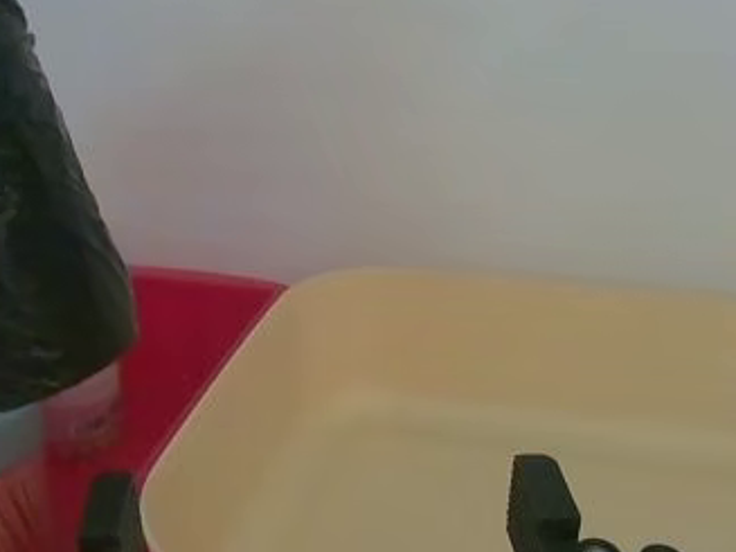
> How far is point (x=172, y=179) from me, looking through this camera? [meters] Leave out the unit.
0.505
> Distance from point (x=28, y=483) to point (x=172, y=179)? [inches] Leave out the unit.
9.0
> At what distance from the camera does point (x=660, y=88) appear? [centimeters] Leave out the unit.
43.2
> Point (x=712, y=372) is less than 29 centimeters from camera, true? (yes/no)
No.
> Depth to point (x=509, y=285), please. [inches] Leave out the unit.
17.4
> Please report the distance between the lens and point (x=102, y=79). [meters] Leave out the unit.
0.492
